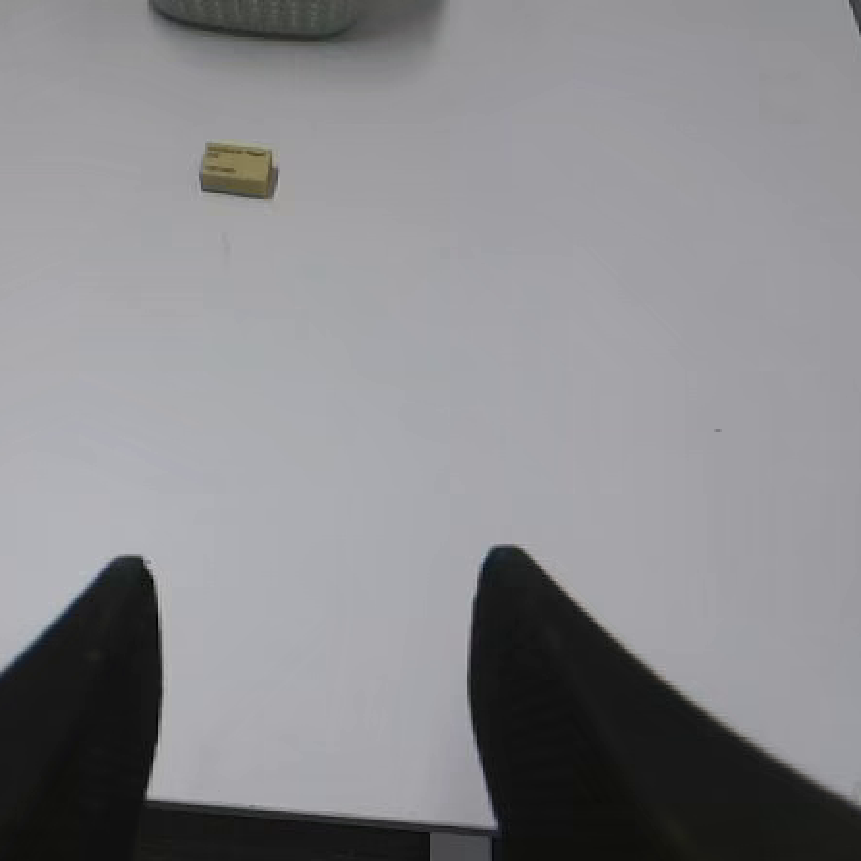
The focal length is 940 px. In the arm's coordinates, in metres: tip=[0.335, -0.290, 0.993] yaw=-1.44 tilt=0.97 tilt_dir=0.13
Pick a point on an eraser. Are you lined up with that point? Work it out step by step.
Eraser: at (234, 168)
Going straight down, the gripper lands at: (319, 851)
Gap right in the picture ≈ -0.034 m
Gap up in the picture ≈ 0.287 m
Picture right, in the arm's axes = (cos(yaw), sin(yaw)) = (cos(-1.44), sin(-1.44)) = (0.130, -0.991)
Picture up, in the arm's axes = (-sin(yaw), cos(yaw)) = (0.991, 0.130)
Move = gap right × picture right + gap up × picture up = -0.034 × (0.130, -0.991) + 0.287 × (0.991, 0.130) = (0.280, 0.071) m
New position = tip + move = (0.335, -0.290) + (0.280, 0.071) = (0.615, -0.219) m
Distance to move = √(0.280² + 0.071²) = 0.289 m
Lined up (within 0.02 m)? 0.289 ≥ 0.02, so no
